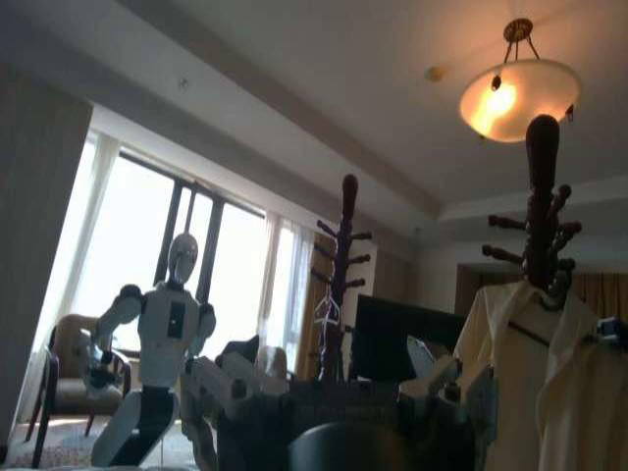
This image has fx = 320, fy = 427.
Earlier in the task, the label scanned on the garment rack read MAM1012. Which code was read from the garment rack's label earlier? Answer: MAM1012
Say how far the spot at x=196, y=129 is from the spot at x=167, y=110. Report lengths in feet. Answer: 1.0 ft
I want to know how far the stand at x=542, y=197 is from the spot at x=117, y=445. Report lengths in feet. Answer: 6.5 ft
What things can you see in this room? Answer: I can see a white and black humanoid robot, two dark coat racks, pale garments, an armchair, large windows with curtains, a dark screen, a glowing ceiling lamp and some robotic parts in the foreground.
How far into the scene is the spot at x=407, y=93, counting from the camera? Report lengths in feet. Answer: 8.5 ft
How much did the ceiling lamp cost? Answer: The photo can't tell me what the lamp cost.
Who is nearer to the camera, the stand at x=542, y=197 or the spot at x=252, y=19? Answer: the stand at x=542, y=197
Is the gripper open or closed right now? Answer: I can't tell, because the gripper's jaws aren't clearly visible in this dim view.
